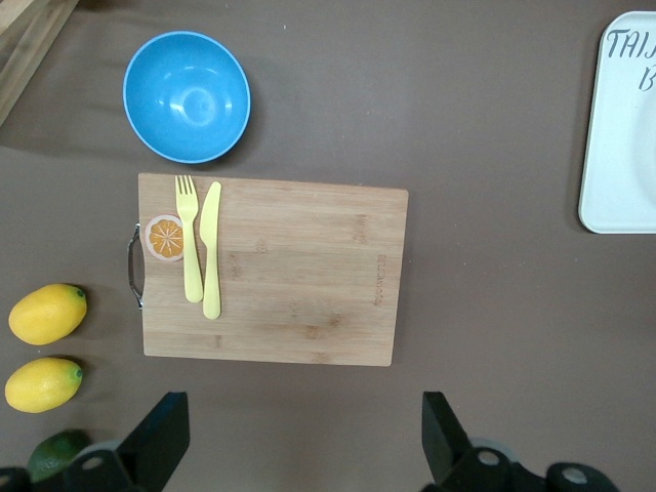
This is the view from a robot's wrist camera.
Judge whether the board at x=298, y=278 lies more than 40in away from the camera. no
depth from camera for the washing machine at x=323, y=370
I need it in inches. not visible
